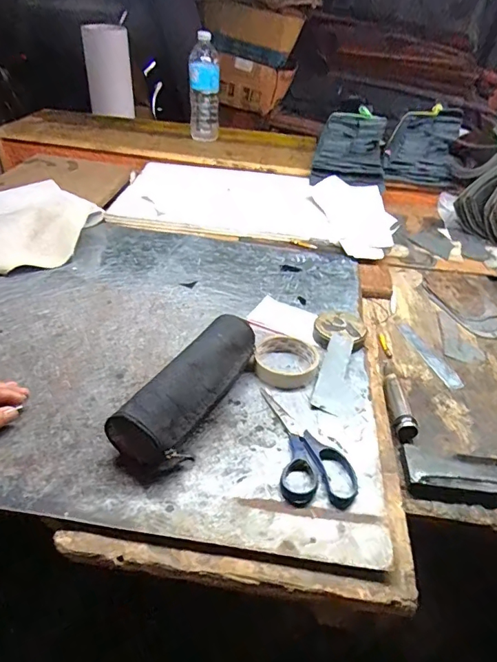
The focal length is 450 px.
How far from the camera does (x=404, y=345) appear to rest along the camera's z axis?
2.324ft

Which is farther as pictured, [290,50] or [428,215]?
[290,50]

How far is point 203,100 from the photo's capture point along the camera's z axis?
1181mm

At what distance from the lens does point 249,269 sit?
0.815 m

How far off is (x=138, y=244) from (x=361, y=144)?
611mm

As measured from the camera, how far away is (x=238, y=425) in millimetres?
513

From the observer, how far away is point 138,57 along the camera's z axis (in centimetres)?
248.5

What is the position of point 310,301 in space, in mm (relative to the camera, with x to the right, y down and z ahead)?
(103, -50, 747)

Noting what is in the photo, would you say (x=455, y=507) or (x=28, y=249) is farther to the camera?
(x=28, y=249)

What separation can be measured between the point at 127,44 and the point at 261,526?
2.757m

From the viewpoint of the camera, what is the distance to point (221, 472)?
1.503 ft

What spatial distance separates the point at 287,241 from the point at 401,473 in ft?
1.782

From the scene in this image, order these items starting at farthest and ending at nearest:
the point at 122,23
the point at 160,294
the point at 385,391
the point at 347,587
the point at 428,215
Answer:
the point at 122,23 > the point at 428,215 > the point at 160,294 > the point at 385,391 > the point at 347,587

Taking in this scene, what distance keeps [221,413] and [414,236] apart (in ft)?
2.391

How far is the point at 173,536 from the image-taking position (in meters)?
0.398

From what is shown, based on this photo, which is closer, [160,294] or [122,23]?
[160,294]

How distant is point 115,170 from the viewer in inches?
43.74

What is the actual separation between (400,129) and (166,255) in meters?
0.719

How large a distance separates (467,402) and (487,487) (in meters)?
0.148

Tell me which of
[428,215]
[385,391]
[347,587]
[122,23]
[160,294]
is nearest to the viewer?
[347,587]

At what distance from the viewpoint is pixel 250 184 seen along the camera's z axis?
3.542 feet

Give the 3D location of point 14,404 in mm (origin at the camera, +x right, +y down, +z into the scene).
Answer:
(-259, 81, 495)

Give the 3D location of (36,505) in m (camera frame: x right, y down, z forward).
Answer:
(-0.196, 0.161, 0.413)
